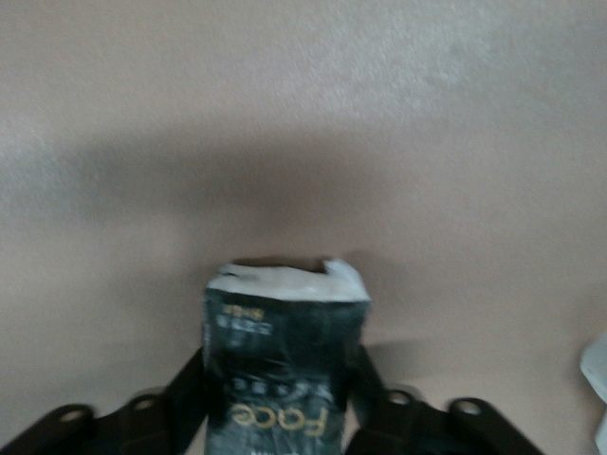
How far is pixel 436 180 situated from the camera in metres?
0.130

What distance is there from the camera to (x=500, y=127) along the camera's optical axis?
125mm

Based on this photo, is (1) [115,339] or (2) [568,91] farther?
(1) [115,339]

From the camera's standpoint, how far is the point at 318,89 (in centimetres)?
12.2

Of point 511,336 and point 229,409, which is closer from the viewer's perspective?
point 229,409

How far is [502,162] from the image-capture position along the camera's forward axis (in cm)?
12.8

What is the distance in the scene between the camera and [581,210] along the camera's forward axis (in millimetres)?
133

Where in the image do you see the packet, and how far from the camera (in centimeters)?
(285,360), 12.0 centimeters

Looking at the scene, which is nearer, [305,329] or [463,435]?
[463,435]

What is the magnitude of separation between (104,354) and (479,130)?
0.169m

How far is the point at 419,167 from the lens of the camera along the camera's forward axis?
0.129 metres

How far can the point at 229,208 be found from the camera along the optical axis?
0.133m

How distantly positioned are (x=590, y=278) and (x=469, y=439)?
0.090 meters

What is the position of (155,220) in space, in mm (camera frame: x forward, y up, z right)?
(135, 3, -56)

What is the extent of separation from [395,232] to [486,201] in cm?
3.4

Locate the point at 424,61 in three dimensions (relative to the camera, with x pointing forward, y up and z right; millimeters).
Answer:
(119, 55, 39)

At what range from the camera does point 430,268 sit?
0.139m

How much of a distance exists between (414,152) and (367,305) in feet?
0.181
